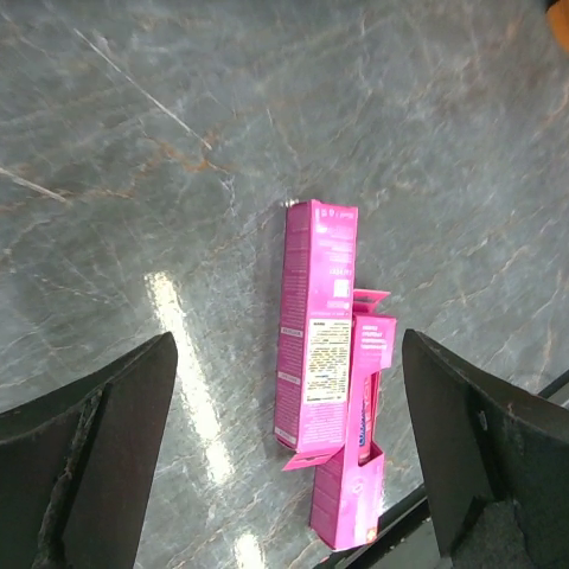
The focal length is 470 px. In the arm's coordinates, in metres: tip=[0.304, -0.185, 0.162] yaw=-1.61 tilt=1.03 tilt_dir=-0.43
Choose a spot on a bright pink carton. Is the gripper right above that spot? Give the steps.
Bright pink carton: pixel (319, 240)
Spot straight below the gripper: (159, 325)
Offset right in the image ≈ 0.091 m
Offset up in the image ≈ 0.053 m
Image right, in the arm's axes = (cos(yaw), sin(yaw)) = (cos(-1.61), sin(-1.61)) = (-0.039, -0.999)
Image up, in the arm's axes = (-sin(yaw), cos(yaw)) = (0.999, -0.039)
Move = offset right * image right + offset up * image up = 0.091 * (-0.039, -0.999) + 0.053 * (0.999, -0.039) = (0.049, -0.093) m
Target = tip + move = (0.304, -0.185) + (0.049, -0.093) = (0.353, -0.278) m
Length of the move = sqrt(0.049^2 + (-0.093)^2) = 0.105 m
Lined up (within 0.02 m)? 0.105 >= 0.02, so no
